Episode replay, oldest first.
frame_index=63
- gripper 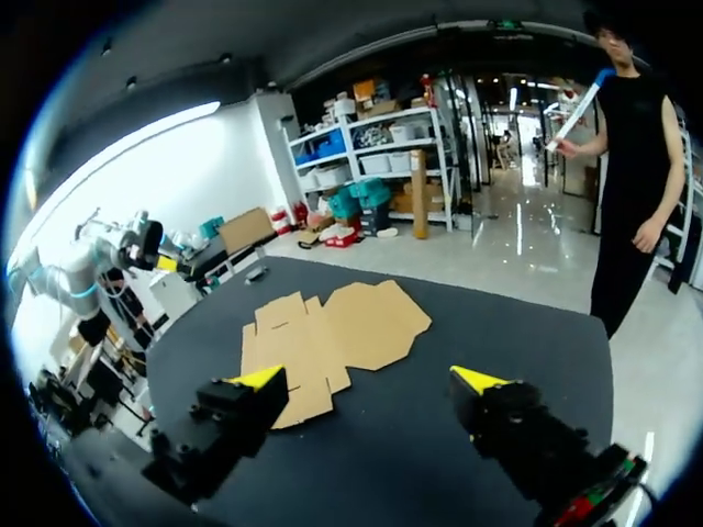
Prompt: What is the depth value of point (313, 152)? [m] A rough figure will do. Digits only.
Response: 3.2

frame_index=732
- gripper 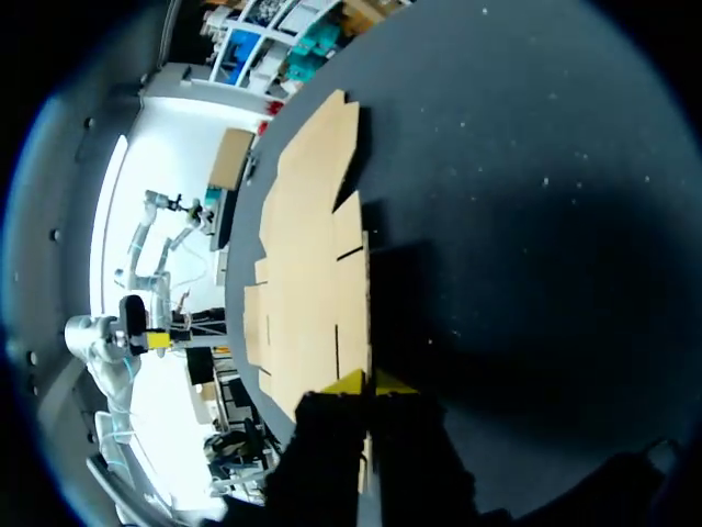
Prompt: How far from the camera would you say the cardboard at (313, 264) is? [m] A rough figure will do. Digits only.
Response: 0.2

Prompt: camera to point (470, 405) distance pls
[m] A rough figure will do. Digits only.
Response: 0.1

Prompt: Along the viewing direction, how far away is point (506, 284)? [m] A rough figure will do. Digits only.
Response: 0.1

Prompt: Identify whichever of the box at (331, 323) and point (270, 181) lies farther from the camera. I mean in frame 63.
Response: point (270, 181)

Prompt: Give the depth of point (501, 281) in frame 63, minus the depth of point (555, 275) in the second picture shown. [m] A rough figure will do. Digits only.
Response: 1.5

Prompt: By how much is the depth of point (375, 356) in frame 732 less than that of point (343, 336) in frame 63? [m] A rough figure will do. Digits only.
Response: 0.3

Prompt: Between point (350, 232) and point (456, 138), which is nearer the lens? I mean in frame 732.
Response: point (456, 138)

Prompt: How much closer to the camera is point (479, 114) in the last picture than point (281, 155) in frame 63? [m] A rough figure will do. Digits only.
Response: 3.0

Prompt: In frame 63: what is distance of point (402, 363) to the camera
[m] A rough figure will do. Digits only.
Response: 0.4

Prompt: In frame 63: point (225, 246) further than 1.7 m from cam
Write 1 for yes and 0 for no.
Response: 0

